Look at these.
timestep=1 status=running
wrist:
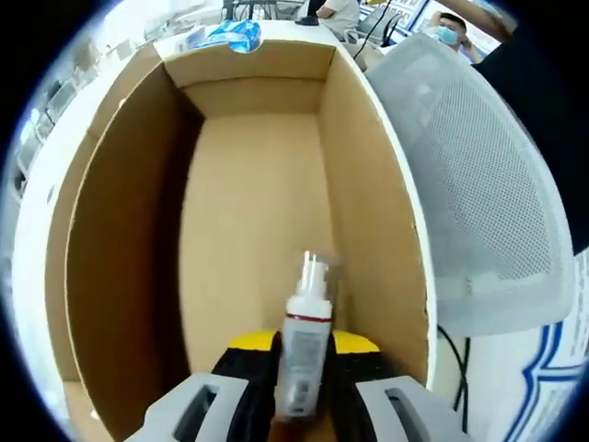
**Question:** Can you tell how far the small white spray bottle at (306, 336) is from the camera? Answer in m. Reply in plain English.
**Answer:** Its depth is about 0.101 metres.

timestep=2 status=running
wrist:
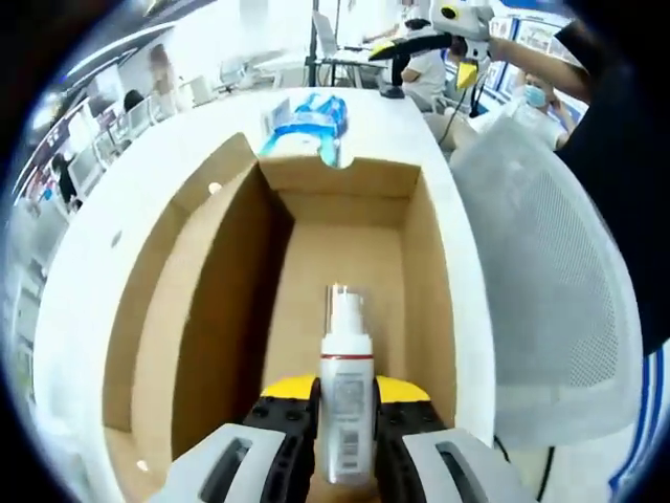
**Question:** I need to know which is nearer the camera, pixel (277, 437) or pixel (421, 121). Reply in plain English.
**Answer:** Pixel (277, 437) is in front.

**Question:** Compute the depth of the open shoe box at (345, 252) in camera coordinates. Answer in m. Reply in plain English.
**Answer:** About 0.238 metres.

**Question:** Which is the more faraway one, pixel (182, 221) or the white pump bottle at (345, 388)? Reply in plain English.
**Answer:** Pixel (182, 221) lies farther out.

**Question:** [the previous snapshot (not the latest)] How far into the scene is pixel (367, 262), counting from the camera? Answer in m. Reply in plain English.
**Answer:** About 0.103 metres from the camera.

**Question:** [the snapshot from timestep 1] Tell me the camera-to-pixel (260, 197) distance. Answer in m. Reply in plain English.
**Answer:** It's about 0.152 metres away.

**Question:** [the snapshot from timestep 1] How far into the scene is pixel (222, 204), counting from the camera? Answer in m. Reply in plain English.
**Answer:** Roughly 0.145 metres.

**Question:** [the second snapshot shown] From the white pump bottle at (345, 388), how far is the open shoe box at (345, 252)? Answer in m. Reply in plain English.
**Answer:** It's about 0.159 metres.

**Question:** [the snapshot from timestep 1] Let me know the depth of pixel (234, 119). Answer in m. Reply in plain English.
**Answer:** It's roughly 0.168 metres from the lens.

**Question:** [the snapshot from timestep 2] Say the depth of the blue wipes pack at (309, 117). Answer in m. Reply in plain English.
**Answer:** The depth is 0.323 metres.

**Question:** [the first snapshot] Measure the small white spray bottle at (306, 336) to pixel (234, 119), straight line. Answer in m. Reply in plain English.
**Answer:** Estimated: 0.210 metres.

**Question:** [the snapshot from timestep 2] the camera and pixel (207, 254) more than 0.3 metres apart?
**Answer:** Nope.

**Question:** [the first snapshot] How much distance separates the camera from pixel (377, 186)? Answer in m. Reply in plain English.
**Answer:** I'd estimate 0.087 metres.

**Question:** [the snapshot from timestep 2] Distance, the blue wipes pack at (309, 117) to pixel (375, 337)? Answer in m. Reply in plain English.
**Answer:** Close to 0.376 metres.

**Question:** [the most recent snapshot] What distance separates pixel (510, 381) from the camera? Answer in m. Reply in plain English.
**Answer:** 0.218 metres.

